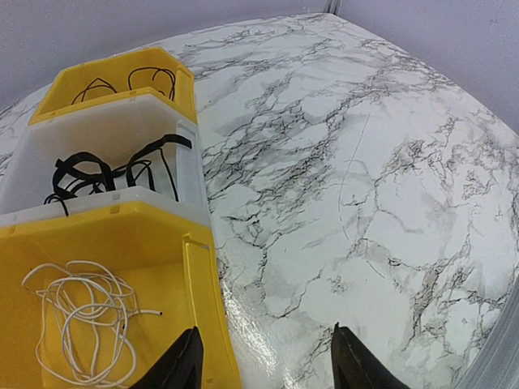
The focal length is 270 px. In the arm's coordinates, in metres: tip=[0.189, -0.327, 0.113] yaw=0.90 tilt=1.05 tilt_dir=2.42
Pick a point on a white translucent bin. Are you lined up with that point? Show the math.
White translucent bin: pixel (114, 130)
Spot straight below the gripper: (255, 355)
Offset right in the image ≈ -0.139 m
Offset up in the image ≈ 0.177 m
Image right, in the arm's axes = (cos(yaw), sin(yaw)) = (cos(0.90), sin(0.90)) = (0.622, 0.783)
Image up, in the arm's axes = (-sin(yaw), cos(yaw)) = (-0.783, 0.622)
Move = offset right × image right + offset up × image up = -0.139 × (0.622, 0.783) + 0.177 × (-0.783, 0.622) = (-0.225, 0.001) m
New position = tip + move = (0.189, -0.327) + (-0.225, 0.001) = (-0.036, -0.326) m
Distance to move = √((-0.225)² + 0.001²) = 0.225 m
Lined up (within 0.02 m)? 0.225 ≥ 0.02, so no
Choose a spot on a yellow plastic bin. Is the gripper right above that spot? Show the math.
Yellow plastic bin: pixel (117, 77)
Spot straight below the gripper: (255, 355)
Offset right in the image ≈ -0.183 m
Offset up in the image ≈ 0.287 m
Image right, in the arm's axes = (cos(yaw), sin(yaw)) = (cos(0.90), sin(0.90)) = (0.622, 0.783)
Image up, in the arm's axes = (-sin(yaw), cos(yaw)) = (-0.783, 0.622)
Move = offset right × image right + offset up × image up = -0.183 × (0.622, 0.783) + 0.287 × (-0.783, 0.622) = (-0.339, 0.035) m
New position = tip + move = (0.189, -0.327) + (-0.339, 0.035) = (-0.150, -0.292) m
Distance to move = √((-0.339)² + 0.035²) = 0.341 m
Lined up (within 0.02 m)? 0.341 ≥ 0.02, so no
